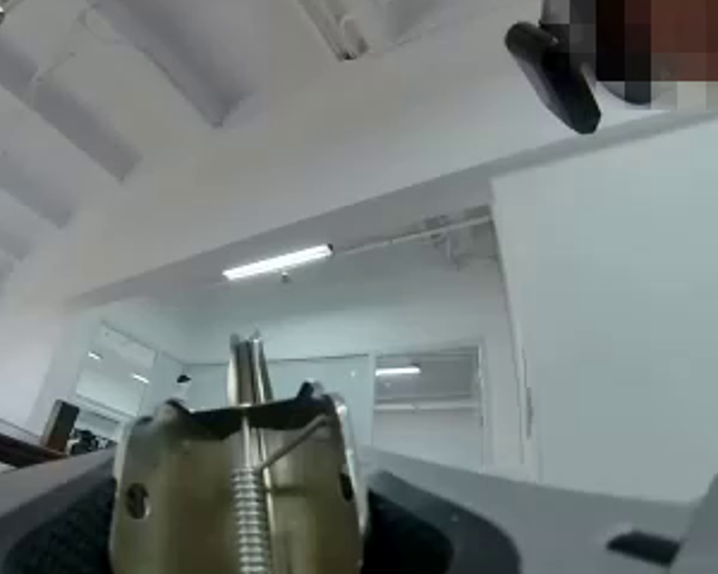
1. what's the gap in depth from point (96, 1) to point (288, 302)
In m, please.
2.61 m
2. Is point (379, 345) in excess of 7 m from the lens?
no
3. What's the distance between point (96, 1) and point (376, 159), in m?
2.21 m
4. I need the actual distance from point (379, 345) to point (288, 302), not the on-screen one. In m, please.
1.26 m
